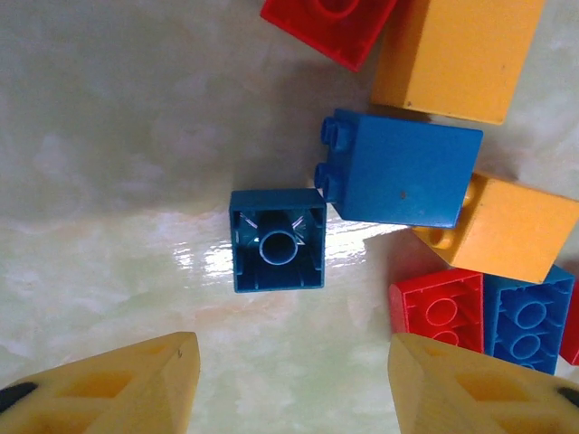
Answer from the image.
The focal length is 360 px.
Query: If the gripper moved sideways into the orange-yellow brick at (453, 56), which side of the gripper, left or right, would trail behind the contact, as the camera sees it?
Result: Left
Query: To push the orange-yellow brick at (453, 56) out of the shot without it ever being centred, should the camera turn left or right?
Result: Left
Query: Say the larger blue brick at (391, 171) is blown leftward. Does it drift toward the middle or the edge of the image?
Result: The middle
